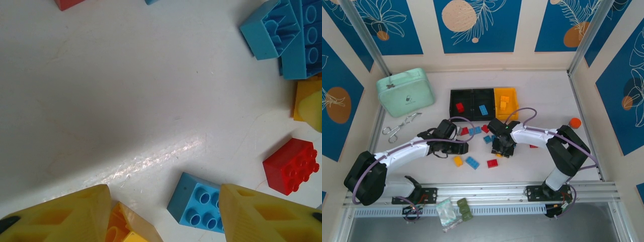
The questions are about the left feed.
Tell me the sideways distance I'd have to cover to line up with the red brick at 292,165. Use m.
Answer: 0.117 to the right
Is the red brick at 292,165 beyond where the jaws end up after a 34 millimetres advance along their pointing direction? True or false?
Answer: True
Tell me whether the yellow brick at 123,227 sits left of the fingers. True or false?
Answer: True
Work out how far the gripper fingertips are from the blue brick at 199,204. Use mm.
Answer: 57
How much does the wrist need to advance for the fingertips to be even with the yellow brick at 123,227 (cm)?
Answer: 0.7
